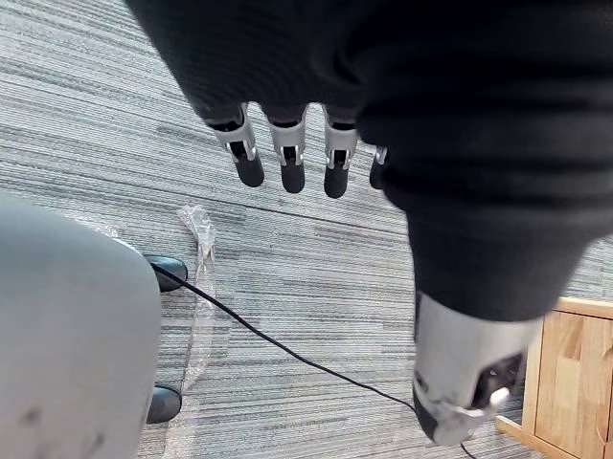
How much distance separates the camera from the spot at (306, 227)?
As far as I can tell, the spot at (306, 227) is 619 mm from the camera.
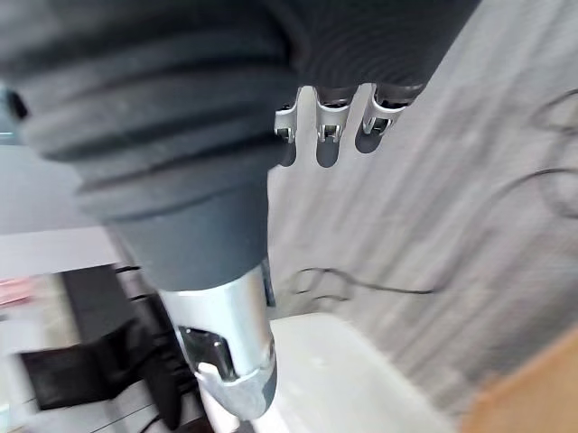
How much distance separates the camera from the spot at (307, 214)?
As far as I can tell, the spot at (307, 214) is 1066 mm from the camera.
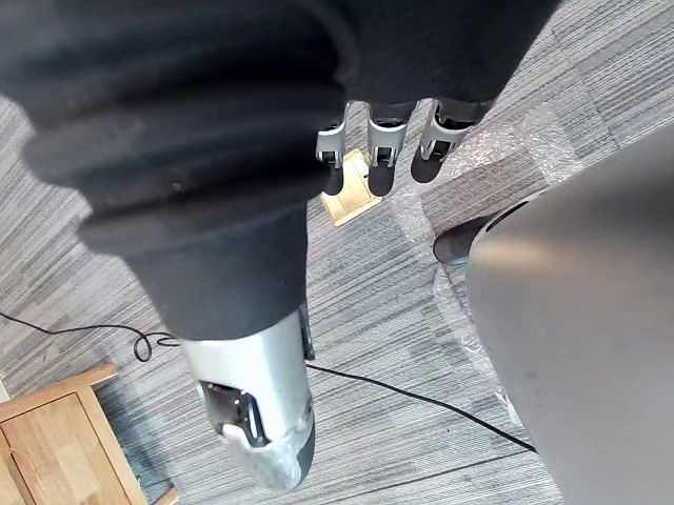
How much distance separates the camera from the spot at (596, 455)?
As far as I can tell, the spot at (596, 455) is 109 mm from the camera.
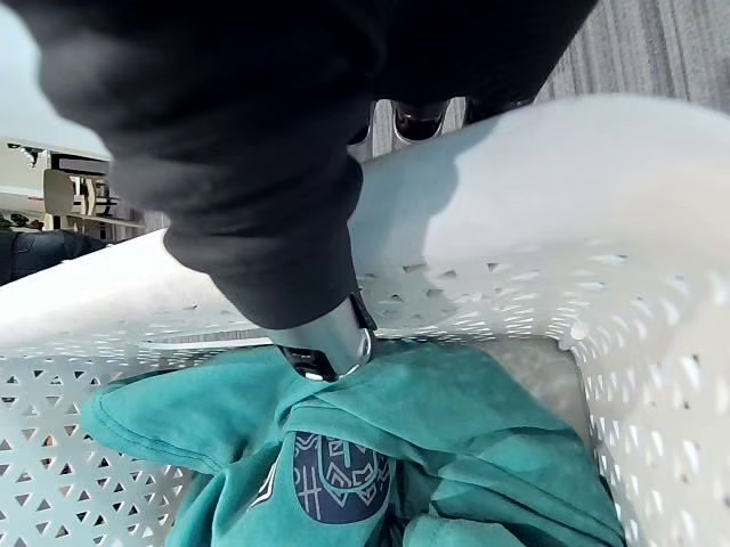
How much distance separates the camera from the spot at (649, 261)?
As far as I can tell, the spot at (649, 261) is 74 mm from the camera.
